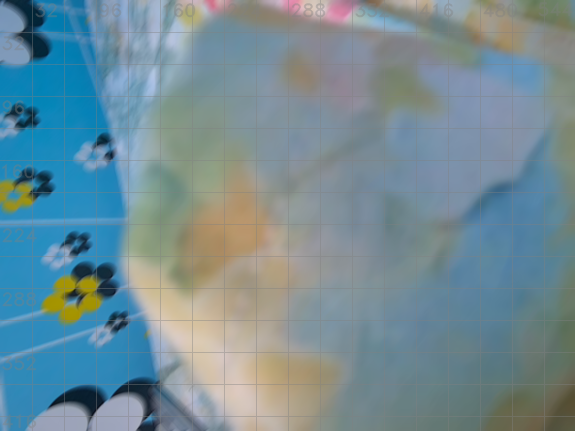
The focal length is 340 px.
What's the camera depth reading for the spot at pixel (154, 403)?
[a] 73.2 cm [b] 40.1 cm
a

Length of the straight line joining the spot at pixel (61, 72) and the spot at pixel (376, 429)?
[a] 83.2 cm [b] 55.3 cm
a

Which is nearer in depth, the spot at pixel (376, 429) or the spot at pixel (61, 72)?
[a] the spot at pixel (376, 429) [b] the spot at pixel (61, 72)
a

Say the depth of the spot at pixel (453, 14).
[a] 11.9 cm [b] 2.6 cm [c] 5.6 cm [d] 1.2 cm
a

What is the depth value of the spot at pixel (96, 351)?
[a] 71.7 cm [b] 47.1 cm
a

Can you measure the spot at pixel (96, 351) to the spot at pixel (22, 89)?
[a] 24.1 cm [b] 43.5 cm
b

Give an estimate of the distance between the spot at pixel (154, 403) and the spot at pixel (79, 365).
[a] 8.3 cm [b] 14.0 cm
b

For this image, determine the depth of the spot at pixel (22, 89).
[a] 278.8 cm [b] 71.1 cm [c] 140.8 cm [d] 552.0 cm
b

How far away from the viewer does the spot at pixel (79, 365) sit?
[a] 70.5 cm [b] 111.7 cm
a

